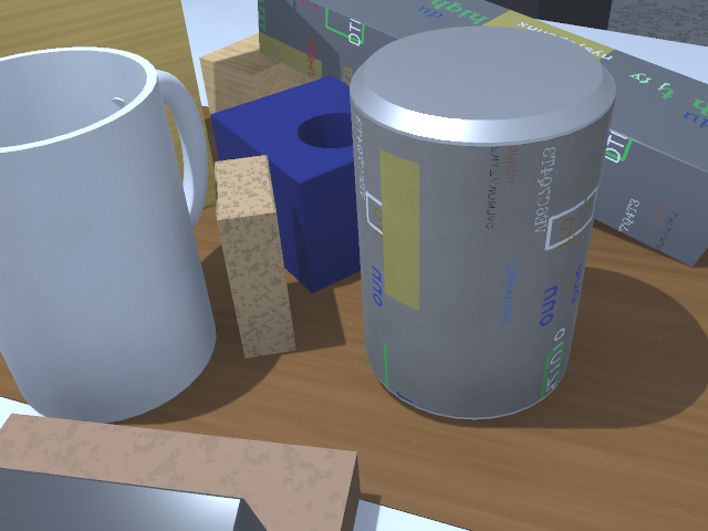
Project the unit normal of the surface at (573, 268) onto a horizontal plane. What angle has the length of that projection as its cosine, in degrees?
0
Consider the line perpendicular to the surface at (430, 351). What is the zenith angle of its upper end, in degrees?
90
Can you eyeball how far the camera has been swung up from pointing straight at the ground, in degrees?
53
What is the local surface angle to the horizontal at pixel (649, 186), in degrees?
90
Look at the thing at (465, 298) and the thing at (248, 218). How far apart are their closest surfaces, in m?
0.026
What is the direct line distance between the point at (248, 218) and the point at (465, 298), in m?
0.076
